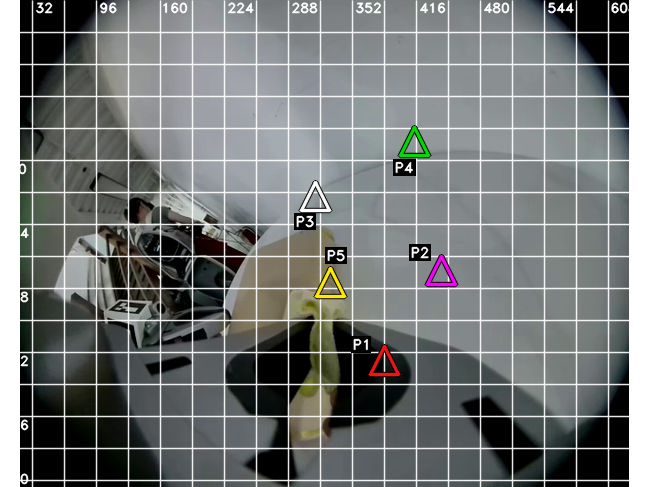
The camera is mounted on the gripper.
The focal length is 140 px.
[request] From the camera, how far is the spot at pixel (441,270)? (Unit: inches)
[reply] From the viewpoint of this photo, the spot at pixel (441,270) is 4.4 inches away.
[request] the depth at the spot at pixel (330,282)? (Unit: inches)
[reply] Looking through the camera, the spot at pixel (330,282) is about 5.9 inches away.
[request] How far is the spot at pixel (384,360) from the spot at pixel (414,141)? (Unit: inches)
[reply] The real-world distance between the spot at pixel (384,360) and the spot at pixel (414,141) is approximately 10.9 inches.
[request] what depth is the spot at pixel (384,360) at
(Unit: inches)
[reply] Along the camera's viewing axis, the spot at pixel (384,360) is 2.0 inches out.
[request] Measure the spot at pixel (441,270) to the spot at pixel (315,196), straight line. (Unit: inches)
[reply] The vector from the spot at pixel (441,270) to the spot at pixel (315,196) has a length of 10.6 inches.
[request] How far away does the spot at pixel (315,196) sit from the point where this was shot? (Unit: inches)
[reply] The estimated depth of the spot at pixel (315,196) from the camera is 12.1 inches.
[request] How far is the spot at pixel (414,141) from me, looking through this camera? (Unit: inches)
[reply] The camera's distance to the spot at pixel (414,141) comes out to 6.9 inches.
